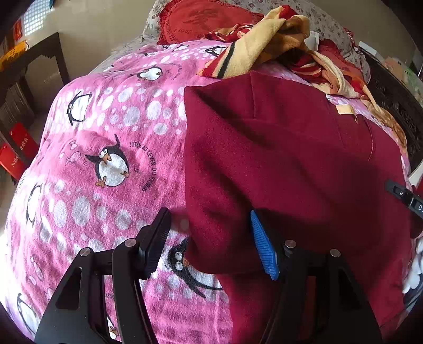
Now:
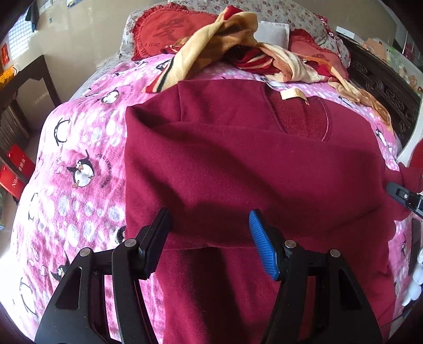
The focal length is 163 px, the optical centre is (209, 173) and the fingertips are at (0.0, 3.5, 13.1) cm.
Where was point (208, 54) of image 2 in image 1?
[269, 50]
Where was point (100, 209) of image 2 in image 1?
[141, 221]
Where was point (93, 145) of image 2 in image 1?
[126, 129]
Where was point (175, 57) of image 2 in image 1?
[236, 43]
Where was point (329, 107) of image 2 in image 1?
[372, 128]
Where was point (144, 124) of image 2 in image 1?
[215, 112]
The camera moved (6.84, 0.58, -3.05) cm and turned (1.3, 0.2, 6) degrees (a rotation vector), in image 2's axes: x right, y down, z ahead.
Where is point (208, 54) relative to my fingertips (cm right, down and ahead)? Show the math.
Same point in image 1: (269, 50)
Lens distortion: too large to triangulate
Estimated depth ≈ 20.6 cm
Right of the camera ≈ -0.2 cm
Down from the camera ≈ -18.6 cm
From the fingertips = (right, down, depth) - fingertips = (-0.2, -18.6, 20.6) - (0.0, 3.5, 13.1) = (-0.2, -22.1, 7.5) cm
Between the fingers? no
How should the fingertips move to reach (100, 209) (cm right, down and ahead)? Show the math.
Same point in image 1: (141, 221)
Lens distortion: too large to triangulate
Estimated depth ≈ 14.4 cm
Right of the camera ≈ -11.7 cm
Down from the camera ≈ 3.9 cm
From the fingertips = (right, down, depth) - fingertips = (-11.7, 3.9, 14.4) - (0.0, 3.5, 13.1) = (-11.7, 0.4, 1.3) cm
Between the fingers? no
